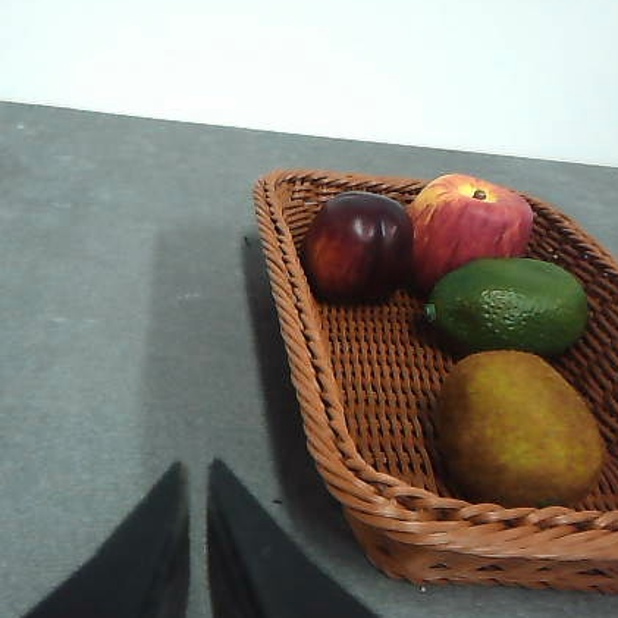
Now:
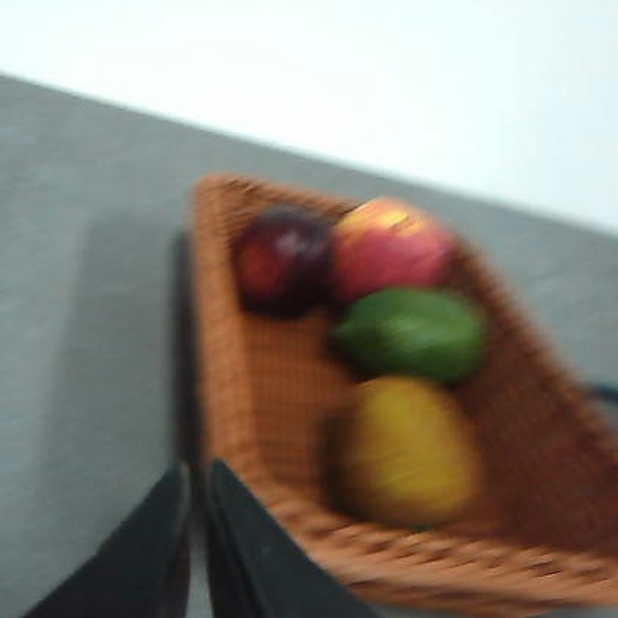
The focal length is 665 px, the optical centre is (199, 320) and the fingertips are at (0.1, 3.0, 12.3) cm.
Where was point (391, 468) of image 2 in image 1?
[505, 445]
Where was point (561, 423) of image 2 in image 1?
out of view
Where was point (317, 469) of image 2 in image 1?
[426, 453]
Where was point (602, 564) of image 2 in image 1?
out of view
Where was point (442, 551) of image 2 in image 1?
[573, 525]
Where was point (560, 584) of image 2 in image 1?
out of view
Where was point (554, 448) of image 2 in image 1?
out of view
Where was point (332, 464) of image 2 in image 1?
[442, 447]
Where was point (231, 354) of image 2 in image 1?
[310, 347]
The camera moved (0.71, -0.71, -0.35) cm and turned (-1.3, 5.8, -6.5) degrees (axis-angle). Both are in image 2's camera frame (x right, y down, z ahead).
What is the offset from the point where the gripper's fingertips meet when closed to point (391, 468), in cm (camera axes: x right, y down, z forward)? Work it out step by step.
Match in image 1: (505, 445)
Lens distortion: small, but the parallax is too slight for a reliable depth
Depth by eye ≈ 27.3 cm
Right of the camera = (x − centre x) × depth ÷ focal length = (391 − 199) × 27.3 ÷ 665 = 7.9 cm
Down from the camera = (y − centre y) × depth ÷ focal length = (468 − 320) × 27.3 ÷ 665 = 6.1 cm
From the fingertips = (right, down, depth) − fingertips = (7.9, 6.1, 27.3) − (0.1, 3.0, 12.3) = (7.8, 3.1, 15.0) cm
Would the fingertips close on that exact spot? no
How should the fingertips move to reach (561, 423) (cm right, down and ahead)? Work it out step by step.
Match in image 1: out of view, so can't triangulate
Depth by eye ≈ 32.1 cm
Right of the camera = (x − centre x) × depth ÷ focal length = (561 − 199) × 32.1 ÷ 665 = 17.5 cm
Down from the camera = (y − centre y) × depth ÷ focal length = (423 − 320) × 32.1 ÷ 665 = 5.0 cm
From the fingertips = (right, down, depth) − fingertips = (17.5, 5.0, 32.1) − (0.1, 3.0, 12.3) = (17.4, 2.0, 19.8) cm
Would the fingertips close on that exact spot? no
